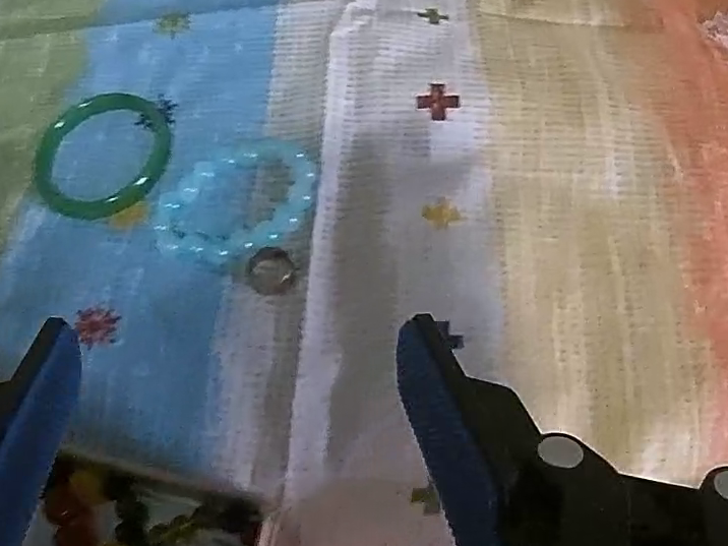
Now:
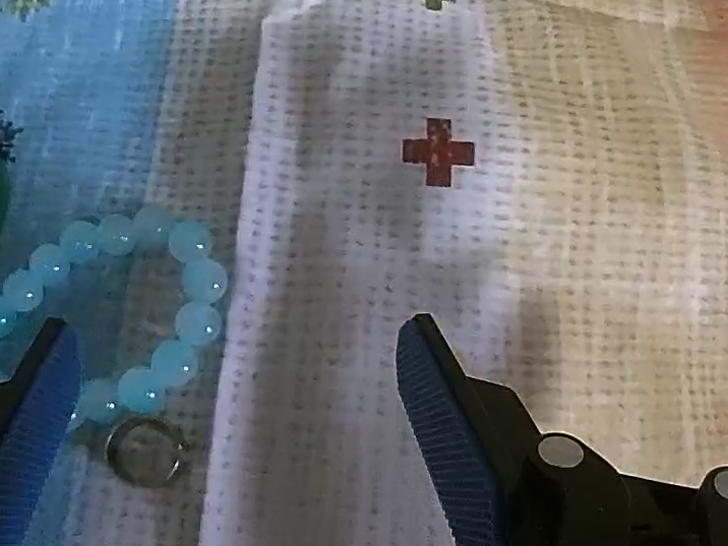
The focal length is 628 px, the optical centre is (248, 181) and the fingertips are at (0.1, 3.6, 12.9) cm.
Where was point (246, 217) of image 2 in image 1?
[326, 141]
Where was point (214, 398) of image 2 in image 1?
[311, 238]
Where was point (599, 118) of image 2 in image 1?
[539, 80]
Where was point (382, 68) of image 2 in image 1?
[403, 58]
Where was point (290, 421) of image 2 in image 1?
[357, 248]
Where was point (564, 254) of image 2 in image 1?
[519, 157]
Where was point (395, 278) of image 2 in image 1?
[415, 171]
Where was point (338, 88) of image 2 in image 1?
[377, 70]
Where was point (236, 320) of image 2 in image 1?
[322, 196]
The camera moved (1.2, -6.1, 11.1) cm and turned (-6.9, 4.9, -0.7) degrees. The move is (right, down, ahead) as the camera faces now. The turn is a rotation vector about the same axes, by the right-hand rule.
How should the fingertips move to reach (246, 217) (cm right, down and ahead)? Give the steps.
Same point in image 1: (326, 141)
Lens distortion: small
With the camera's turn undone = (326, 141) rotated by (6.9, -4.9, 0.7) degrees = (274, 65)
Disparity in y = 65 − 217 = -152 px
Pixels from centre = 65 − 181 = -116 px
Depth = (focal length × move down − pixels from centre × move ahead) ÷ disparity = (628 × (-6.1) − (-116) × 11.1) ÷ (-152) = (-3830.8 − (-1287.6)) ÷ (-152) = -2543.2 ÷ (-152) = 16.7 cm
Right of the camera = (x − centre x) × depth ÷ focal length = (246 − 248) × 16.7 ÷ 628 = -0.1 cm
Down from the camera = (y − centre y) × depth ÷ focal length = (217 − 181) × 16.7 ÷ 628 = 1.0 cm
Offset = (right, down, depth) − fingertips = (-0.1, 1.0, 16.7) − (0.1, 3.6, 12.9) = (-0.2, -2.6, 3.8) cm
Would the fingertips close on that exact spot? no
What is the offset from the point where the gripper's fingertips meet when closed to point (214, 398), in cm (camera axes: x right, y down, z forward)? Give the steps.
Same point in image 1: (311, 238)
Lens distortion: small
With the camera's turn undone = (311, 238) rotated by (6.9, -4.9, 0.7) degrees = (257, 163)
Disparity in y = 163 − 398 = -235 px
Pixels from centre = 163 − 181 = -18 px
Depth = (focal length × move down − pixels from centre × move ahead) ÷ disparity = (628 × (-6.1) − (-18) × 11.1) ÷ (-235) = (-3830.8 − (-199.8)) ÷ (-235) = -3631 ÷ (-235) = 15.5 cm
Right of the camera ≈ -0.9 cm
Down from the camera ≈ 5.5 cm
Offset = (right, down, depth) − fingertips = (-0.9, 5.5, 15.5) − (0.1, 3.6, 12.9) = (-1.0, 1.9, 2.6) cm
Would the fingertips close on that exact spot? no
